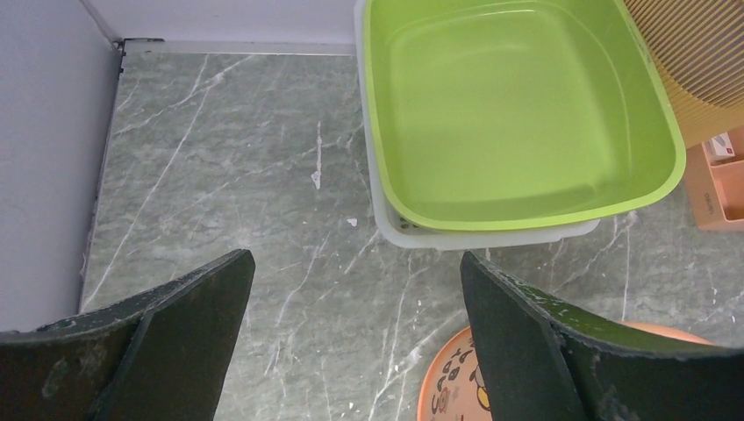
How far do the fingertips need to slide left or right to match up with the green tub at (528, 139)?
right: 7.5 in
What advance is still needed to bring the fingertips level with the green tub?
approximately 10.8 in
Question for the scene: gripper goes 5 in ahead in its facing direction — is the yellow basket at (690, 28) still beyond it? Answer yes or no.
yes
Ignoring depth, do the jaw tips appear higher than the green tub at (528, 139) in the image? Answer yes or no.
no
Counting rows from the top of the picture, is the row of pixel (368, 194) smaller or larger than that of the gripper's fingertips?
smaller
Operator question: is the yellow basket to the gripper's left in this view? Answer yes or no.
no
